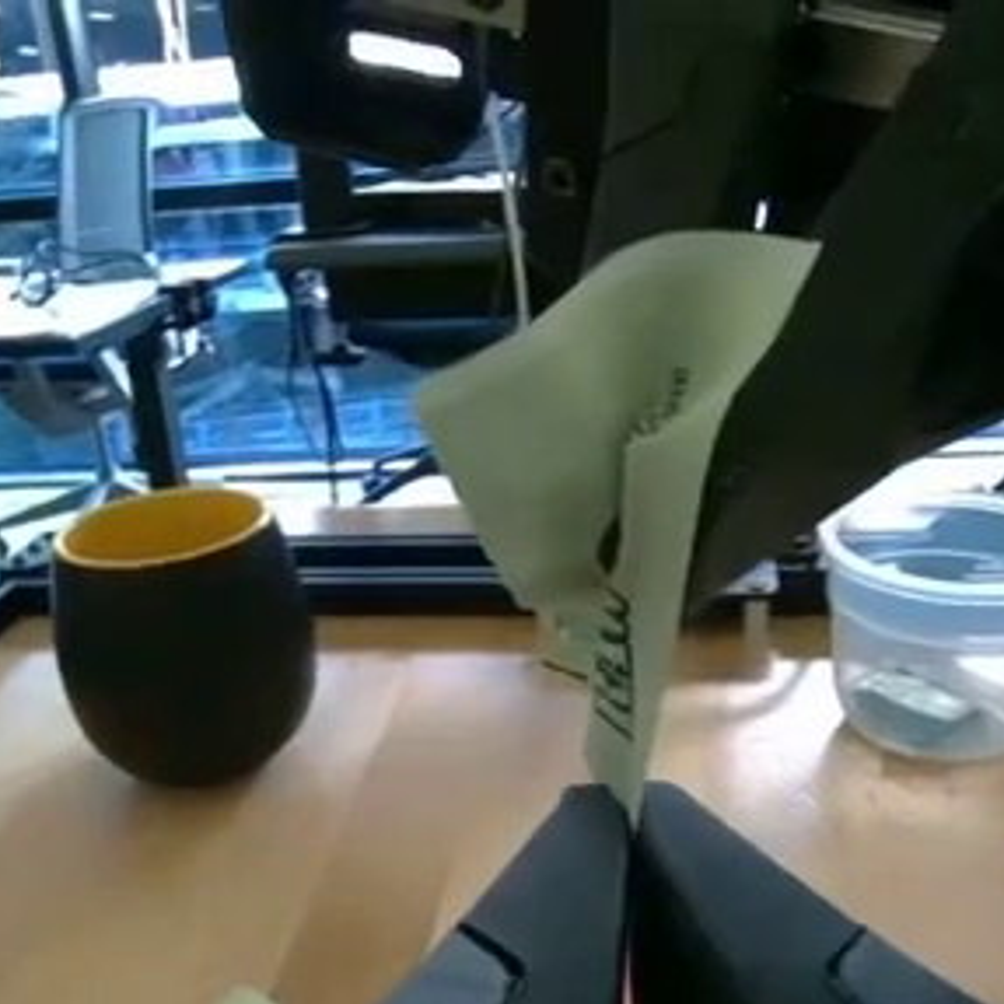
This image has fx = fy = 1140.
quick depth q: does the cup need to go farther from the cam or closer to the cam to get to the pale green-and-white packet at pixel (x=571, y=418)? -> Closer.
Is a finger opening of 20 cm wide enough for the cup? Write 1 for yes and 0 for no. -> 1
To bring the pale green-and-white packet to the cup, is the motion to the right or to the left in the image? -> Left.
